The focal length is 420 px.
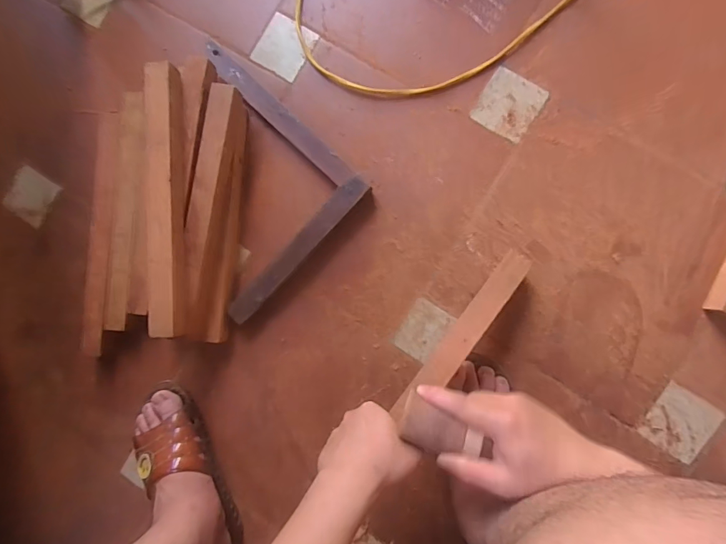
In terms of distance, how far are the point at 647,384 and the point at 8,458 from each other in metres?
0.958

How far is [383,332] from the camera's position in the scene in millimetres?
571

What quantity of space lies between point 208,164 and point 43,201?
0.291 m

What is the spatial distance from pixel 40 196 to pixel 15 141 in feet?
0.464

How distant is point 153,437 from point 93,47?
0.576 m

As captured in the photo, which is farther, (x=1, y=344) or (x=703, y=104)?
(x=1, y=344)

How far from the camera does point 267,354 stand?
585 mm

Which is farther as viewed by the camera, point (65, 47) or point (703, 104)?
point (65, 47)

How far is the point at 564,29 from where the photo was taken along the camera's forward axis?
56.1 centimetres

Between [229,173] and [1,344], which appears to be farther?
[1,344]

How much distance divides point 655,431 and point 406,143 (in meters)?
0.477

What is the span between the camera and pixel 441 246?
1.866 feet

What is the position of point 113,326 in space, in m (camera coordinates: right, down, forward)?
(-0.350, 0.077, 0.569)

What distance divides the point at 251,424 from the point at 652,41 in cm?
71.1

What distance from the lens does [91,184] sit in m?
0.580

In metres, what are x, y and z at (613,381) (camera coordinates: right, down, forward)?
(0.310, 0.136, 0.551)

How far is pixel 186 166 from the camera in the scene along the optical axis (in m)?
0.528

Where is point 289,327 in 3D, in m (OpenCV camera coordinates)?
(-0.103, 0.077, 0.583)

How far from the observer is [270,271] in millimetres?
556

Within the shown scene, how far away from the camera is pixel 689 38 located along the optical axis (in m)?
0.542

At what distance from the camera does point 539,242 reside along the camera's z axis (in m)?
0.554
